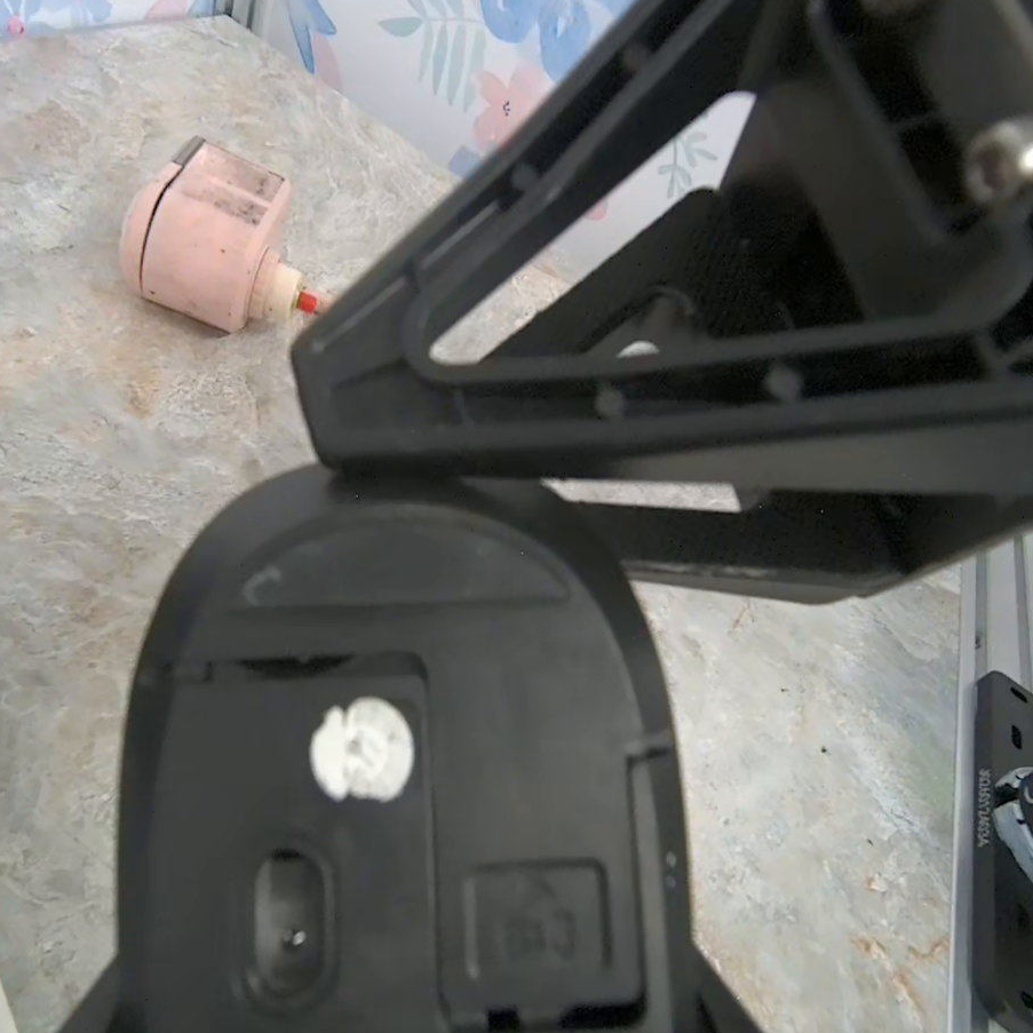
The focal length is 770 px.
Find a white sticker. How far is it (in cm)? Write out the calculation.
Position in the image: (360, 748)
Edge pixels: (310, 749), (414, 749)
Apparent size = 414 - 310 = 104 px
Physical size ≈ 1.0 cm
Distance = focal length * physical size / apparent size = 770 * 1.0 / 104 = 7.4 cm
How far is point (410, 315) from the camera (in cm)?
9.1
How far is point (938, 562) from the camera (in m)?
0.10
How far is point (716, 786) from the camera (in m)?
0.34
